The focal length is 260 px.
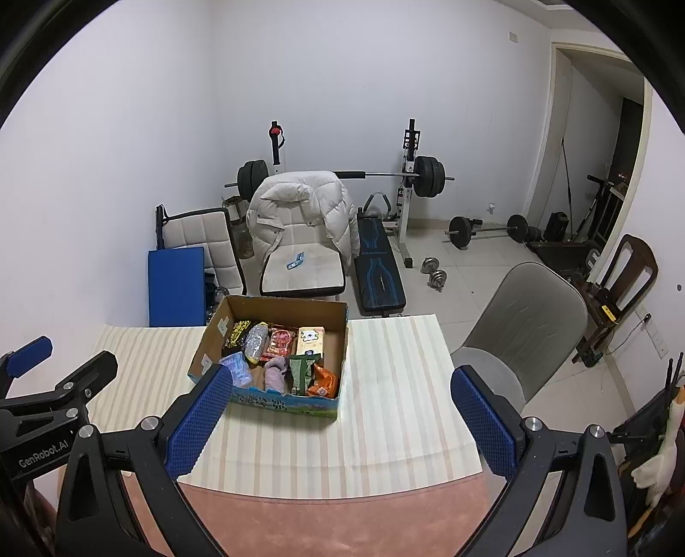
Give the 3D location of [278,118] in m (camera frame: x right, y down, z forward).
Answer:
(-0.485, -1.346, 1.732)

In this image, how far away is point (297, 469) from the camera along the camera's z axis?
46.5 centimetres

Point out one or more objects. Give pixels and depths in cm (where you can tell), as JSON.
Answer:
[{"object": "grey chair", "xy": [527, 317], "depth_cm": 82.1}, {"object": "striped cloth", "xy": [394, 377], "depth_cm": 63.7}, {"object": "open cardboard box", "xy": [343, 343]}, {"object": "rolled grey-pink sock", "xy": [274, 374], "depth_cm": 61.8}]

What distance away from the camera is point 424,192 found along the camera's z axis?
6.129ft

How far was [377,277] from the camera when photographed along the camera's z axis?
1823 millimetres

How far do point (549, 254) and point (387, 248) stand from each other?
1.873 m

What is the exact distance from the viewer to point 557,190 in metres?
2.061

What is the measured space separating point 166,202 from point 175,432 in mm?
1516

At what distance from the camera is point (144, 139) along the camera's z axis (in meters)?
0.859

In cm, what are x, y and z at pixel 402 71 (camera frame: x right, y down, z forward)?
(48.0, -168.8, 149.5)

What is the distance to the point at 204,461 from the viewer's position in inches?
17.68

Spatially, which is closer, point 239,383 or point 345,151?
point 239,383

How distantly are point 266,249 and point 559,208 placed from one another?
3.177 metres

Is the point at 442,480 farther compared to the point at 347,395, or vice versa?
the point at 347,395

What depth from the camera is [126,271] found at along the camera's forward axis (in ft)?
2.881

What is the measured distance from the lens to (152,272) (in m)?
1.060

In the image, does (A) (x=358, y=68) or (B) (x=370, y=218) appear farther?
(B) (x=370, y=218)

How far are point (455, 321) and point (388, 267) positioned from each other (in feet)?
2.017
